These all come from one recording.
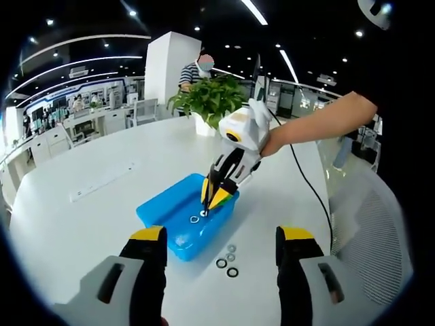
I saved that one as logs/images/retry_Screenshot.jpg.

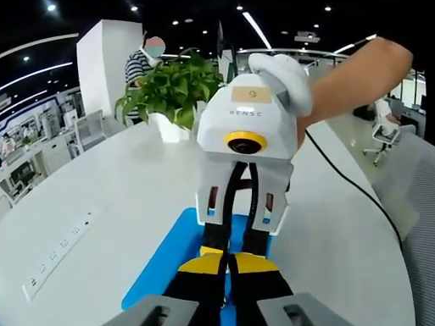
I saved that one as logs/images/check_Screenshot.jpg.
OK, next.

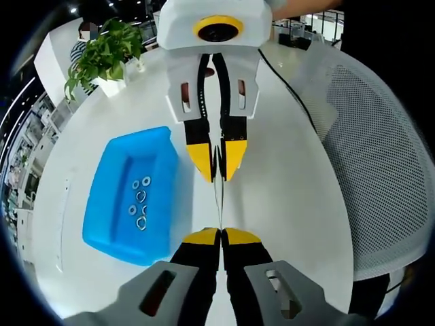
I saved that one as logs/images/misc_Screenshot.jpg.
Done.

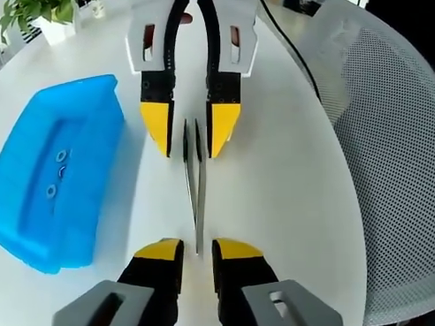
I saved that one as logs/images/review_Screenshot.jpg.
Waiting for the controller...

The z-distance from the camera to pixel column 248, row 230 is 0.4 feet.
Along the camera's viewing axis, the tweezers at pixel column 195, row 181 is 0.5 feet out.
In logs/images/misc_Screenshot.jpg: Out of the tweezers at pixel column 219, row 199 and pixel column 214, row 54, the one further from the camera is the tweezers at pixel column 219, row 199.
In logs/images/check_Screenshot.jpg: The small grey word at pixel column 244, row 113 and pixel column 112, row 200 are 1.3 feet apart.
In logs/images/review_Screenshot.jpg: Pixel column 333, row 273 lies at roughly 0.4 feet from the camera.
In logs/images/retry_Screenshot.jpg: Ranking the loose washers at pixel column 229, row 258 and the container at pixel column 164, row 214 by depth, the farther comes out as the container.
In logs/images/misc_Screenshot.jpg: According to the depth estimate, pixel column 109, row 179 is 0.6 feet from the camera.
